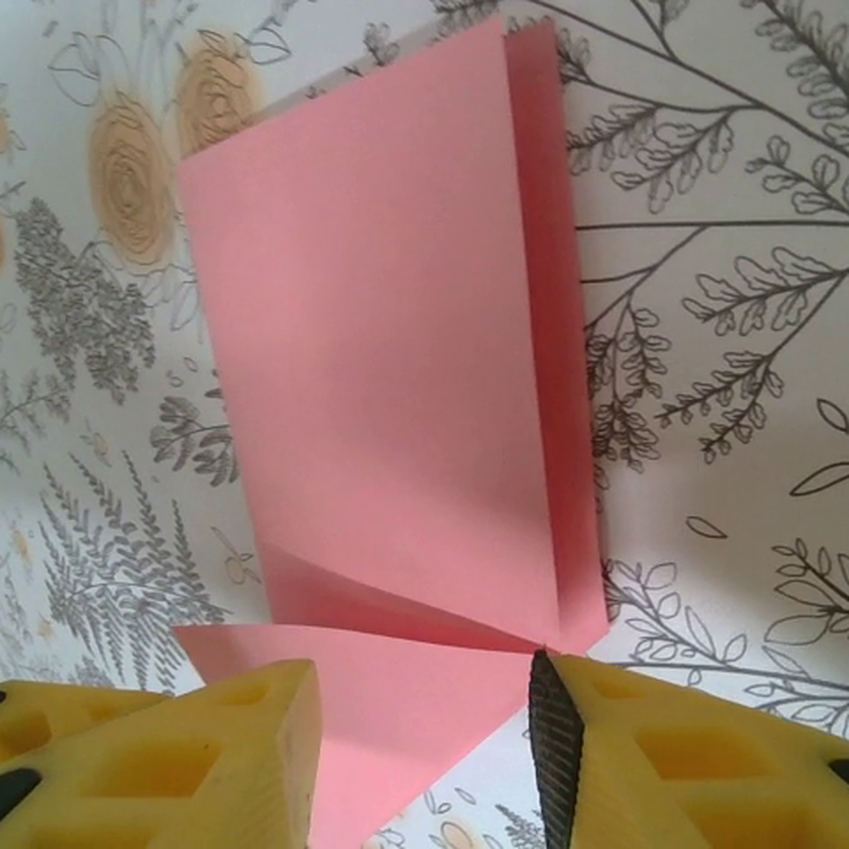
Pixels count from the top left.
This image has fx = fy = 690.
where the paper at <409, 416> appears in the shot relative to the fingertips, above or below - above
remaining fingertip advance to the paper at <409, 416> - 4.3 cm
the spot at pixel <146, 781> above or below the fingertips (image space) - below
